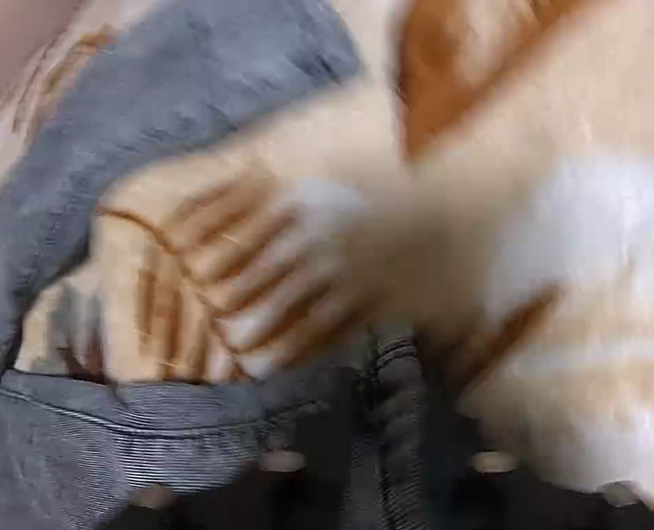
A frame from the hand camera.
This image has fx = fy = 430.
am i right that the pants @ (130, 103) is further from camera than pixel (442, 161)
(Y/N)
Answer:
Y
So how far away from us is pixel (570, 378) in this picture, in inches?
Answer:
Around 4.3 in.
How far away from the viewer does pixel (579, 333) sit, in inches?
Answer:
Looks like 4.3 in.
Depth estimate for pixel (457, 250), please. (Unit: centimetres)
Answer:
The depth is 13.5 cm.
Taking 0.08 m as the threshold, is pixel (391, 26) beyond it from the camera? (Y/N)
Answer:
Y
